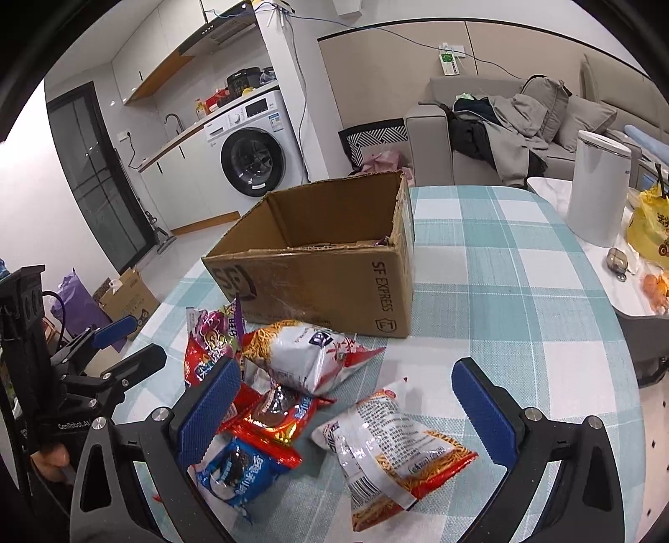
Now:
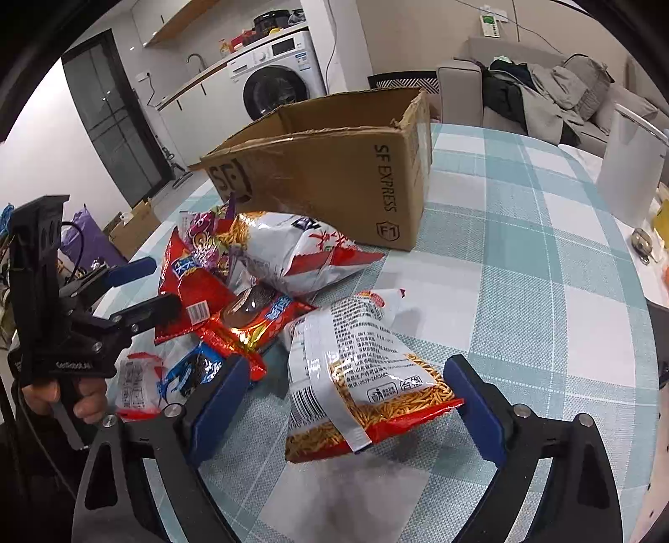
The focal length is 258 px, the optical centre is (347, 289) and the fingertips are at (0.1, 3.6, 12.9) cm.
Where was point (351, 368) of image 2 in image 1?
[393, 456]
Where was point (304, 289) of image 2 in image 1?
[324, 390]
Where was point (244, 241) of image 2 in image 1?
[267, 356]
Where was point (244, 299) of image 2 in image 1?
[270, 400]
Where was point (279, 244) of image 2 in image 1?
[300, 359]
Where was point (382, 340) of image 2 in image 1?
[406, 428]
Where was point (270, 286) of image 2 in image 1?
[292, 389]
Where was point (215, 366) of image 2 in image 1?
[255, 460]
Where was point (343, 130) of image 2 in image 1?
[342, 249]
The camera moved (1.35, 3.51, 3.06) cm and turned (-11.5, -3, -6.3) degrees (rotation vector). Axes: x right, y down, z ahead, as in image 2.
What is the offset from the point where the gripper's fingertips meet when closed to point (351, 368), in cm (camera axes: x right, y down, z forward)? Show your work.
Match in image 1: (393, 456)
Lens distortion: too large to triangulate
Depth by eye ≈ 9.9 cm
Right of the camera = (x − centre x) × depth / focal length = (351 − 347) × 9.9 / 258 = 0.2 cm
Down from the camera = (y − centre y) × depth / focal length = (368 − 289) × 9.9 / 258 = 3.0 cm
Offset = (right, down, depth) − fingertips = (0.2, 3.0, 9.9) − (0.1, 3.6, 12.9) = (0.1, -0.6, -3.0) cm
Would the fingertips close on that exact spot? maybe
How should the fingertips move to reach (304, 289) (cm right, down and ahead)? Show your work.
Match in image 1: (324, 390)
Lens distortion: too large to triangulate
Depth by eye ≈ 15.2 cm
Right of the camera = (x − centre x) × depth / focal length = (304 − 347) × 15.2 / 258 = -2.5 cm
Down from the camera = (y − centre y) × depth / focal length = (289 − 289) × 15.2 / 258 = 0.0 cm
Offset = (right, down, depth) − fingertips = (-2.5, 0.0, 15.2) − (0.1, 3.6, 12.9) = (-2.6, -3.6, 2.3) cm
Would the fingertips close on that exact spot? no
